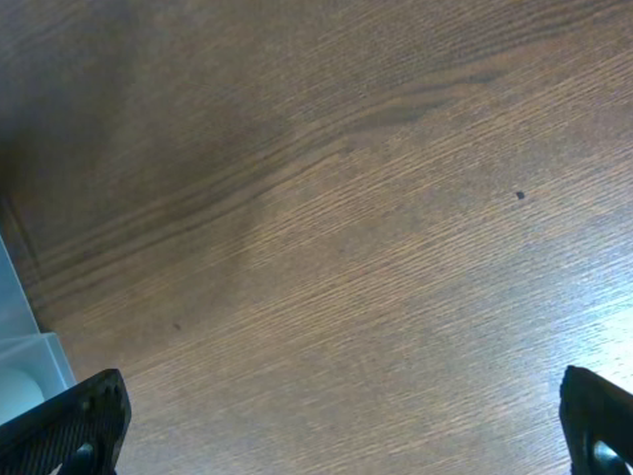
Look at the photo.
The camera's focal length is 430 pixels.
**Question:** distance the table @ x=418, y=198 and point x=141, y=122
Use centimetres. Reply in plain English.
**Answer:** Around 19.2 cm, point to point.

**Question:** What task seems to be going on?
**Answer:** It's not clear, as the gripper is open over a mostly bare surface and isn't visibly holding anything.

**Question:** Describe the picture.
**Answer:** A mostly bare brown wood-grain surface is seen from above, with a pale blue container partly in view at the left and two black gripper fingers at the bottom corners.

